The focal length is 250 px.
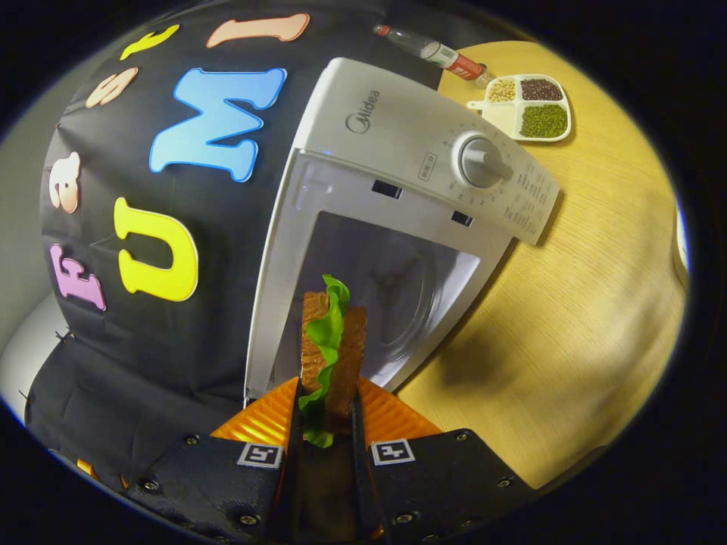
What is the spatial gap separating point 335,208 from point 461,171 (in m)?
0.091

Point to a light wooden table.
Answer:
[578, 318]

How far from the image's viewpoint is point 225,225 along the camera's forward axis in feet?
1.623

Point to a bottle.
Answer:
(434, 51)

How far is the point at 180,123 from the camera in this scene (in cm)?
33.9

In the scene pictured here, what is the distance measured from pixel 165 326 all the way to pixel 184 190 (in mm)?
479

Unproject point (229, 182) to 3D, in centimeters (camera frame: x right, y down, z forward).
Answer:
(-29.4, -23.8, 45.5)

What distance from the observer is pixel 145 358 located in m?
0.545

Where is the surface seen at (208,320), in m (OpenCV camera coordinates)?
(-0.439, 0.158, 0.578)

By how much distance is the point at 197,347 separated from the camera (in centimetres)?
59.1

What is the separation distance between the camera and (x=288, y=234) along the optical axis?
0.500ft

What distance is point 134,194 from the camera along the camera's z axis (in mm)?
372

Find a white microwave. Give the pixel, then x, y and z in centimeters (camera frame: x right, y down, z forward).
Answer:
(411, 144), at (3.2, -8.6, 12.5)

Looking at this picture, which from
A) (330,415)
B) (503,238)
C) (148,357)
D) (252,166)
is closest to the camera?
(330,415)

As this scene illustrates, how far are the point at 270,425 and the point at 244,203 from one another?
0.536 m

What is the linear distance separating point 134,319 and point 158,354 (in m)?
0.165

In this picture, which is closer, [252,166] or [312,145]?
[312,145]

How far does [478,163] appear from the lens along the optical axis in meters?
0.138

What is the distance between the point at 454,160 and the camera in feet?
0.447

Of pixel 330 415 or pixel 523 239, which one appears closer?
pixel 330 415
